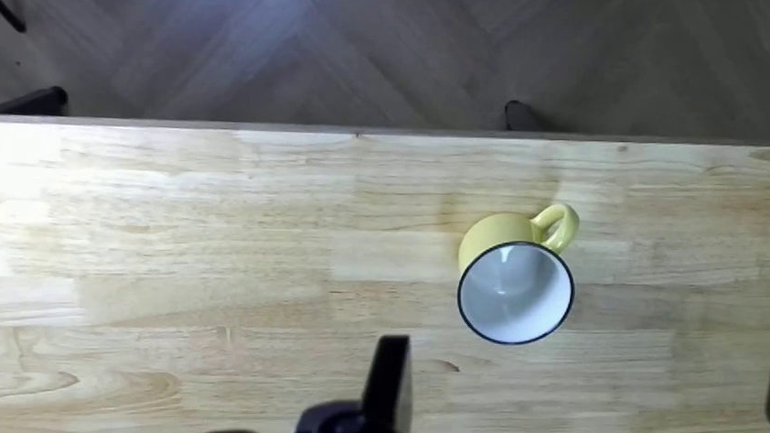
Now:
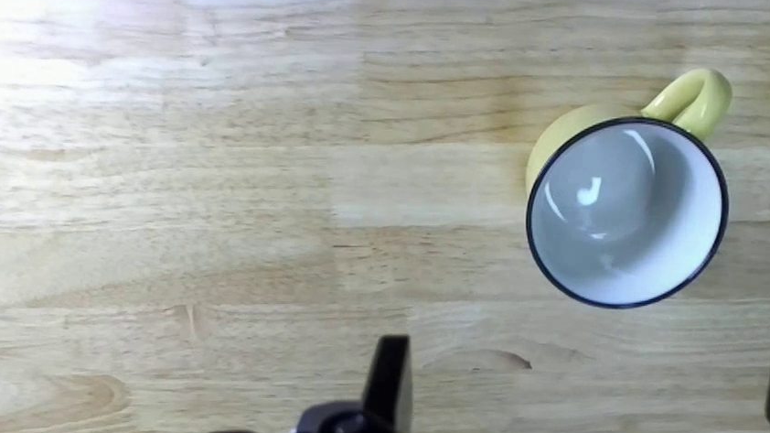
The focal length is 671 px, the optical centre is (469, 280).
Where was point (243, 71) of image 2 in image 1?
[276, 183]
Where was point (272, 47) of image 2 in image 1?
[296, 169]
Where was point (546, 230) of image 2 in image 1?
[469, 294]
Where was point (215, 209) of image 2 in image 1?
[250, 266]
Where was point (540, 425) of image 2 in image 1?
[463, 408]
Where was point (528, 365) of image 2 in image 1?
[457, 369]
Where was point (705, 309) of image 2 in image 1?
[572, 336]
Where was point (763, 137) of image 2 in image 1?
[607, 234]
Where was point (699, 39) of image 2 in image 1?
[567, 177]
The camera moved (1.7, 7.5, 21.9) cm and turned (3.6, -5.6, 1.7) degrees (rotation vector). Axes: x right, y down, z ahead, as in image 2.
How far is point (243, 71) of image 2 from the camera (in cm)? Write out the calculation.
In image 1: (276, 183)
Lens distortion: small
Without the rotation = (276, 183) rotated by (-3.6, 5.6, -1.7) degrees = (344, 232)
Disparity in y = 232 − 71 = 161 px
Pixels from centre = 232 − 280 = -48 px
Depth = (focal length × move down − pixels from centre × move ahead) / disparity = (671 × 7.5 − (-48) × 21.9) / 161 = (5032.5 − (-1051.2)) / 161 = 6083.7 / 161 = 37.8 cm
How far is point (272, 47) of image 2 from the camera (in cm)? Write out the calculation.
In image 1: (296, 169)
Lens distortion: small
Without the rotation = (296, 169) rotated by (-3.6, 5.6, -1.7) degrees = (363, 218)
Disparity in y = 218 − 47 = 171 px
Pixels from centre = 218 − 280 = -62 px
Depth = (focal length × move down − pixels from centre × move ahead) / disparity = (671 × 7.5 − (-62) × 21.9) / 171 = (5032.5 − (-1357.8)) / 171 = 6390.3 / 171 = 37.4 cm
